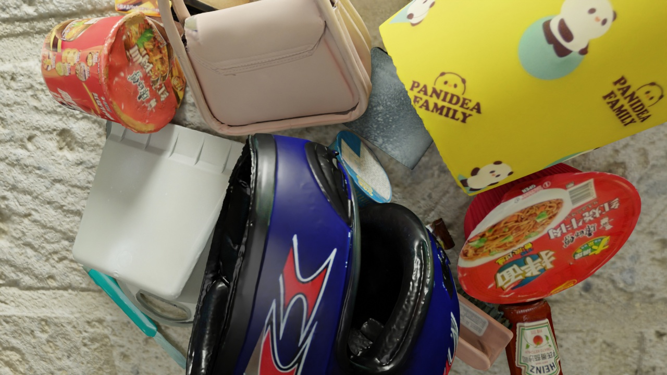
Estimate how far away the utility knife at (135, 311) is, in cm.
71.3
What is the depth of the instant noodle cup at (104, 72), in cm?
56.6
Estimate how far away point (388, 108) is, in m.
0.551
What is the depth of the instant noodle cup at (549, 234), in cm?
50.6
